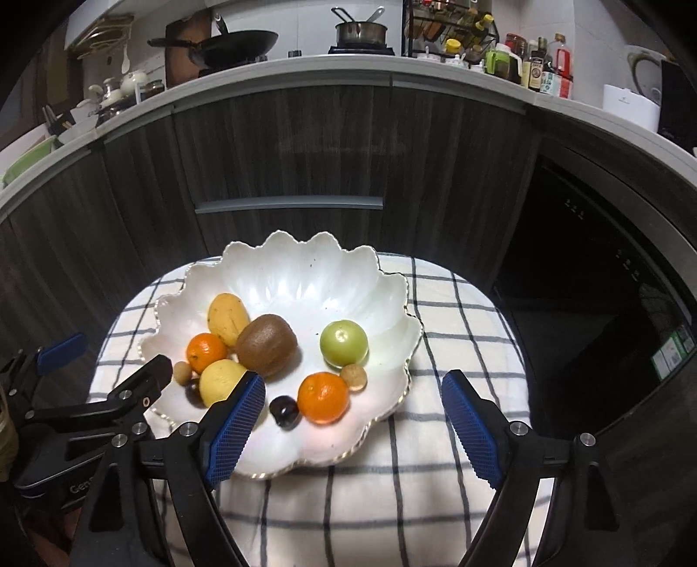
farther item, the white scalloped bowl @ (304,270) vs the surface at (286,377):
The white scalloped bowl @ (304,270)
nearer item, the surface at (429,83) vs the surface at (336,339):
The surface at (336,339)
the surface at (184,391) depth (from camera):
23 centimetres
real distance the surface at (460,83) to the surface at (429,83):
8 centimetres
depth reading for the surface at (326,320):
32 centimetres
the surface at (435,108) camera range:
50 centimetres
